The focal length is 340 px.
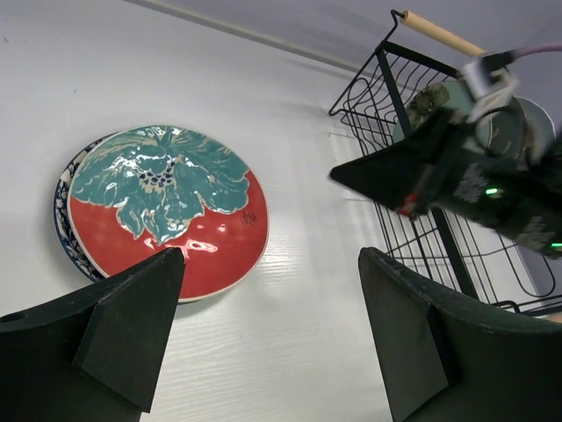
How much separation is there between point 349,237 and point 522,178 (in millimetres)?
282

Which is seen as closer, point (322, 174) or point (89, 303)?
point (89, 303)

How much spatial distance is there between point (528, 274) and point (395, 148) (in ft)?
2.08

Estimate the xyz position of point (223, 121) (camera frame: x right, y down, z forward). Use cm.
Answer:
(-8.6, -13.5, 49.1)

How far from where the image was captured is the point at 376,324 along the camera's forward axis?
12.5 centimetres

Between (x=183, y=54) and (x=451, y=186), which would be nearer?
(x=451, y=186)

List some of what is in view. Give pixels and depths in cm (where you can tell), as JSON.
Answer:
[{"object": "red-and-teal plate", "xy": [167, 207], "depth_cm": 37.4}, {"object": "dish rack", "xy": [387, 98]}]

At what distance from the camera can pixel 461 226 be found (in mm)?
680

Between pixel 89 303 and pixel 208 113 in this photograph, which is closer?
pixel 89 303

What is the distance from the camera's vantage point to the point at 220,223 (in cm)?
39.4

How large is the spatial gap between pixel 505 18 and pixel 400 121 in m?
0.50

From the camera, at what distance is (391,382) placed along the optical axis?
0.11 m

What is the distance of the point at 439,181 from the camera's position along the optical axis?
0.890ft

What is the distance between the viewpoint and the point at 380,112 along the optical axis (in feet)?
2.34

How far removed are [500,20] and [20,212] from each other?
0.92 meters

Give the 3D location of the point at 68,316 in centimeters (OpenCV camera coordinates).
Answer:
(-4.7, 2.2, 7.5)

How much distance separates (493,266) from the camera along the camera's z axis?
673mm

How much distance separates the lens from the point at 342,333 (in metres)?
0.44
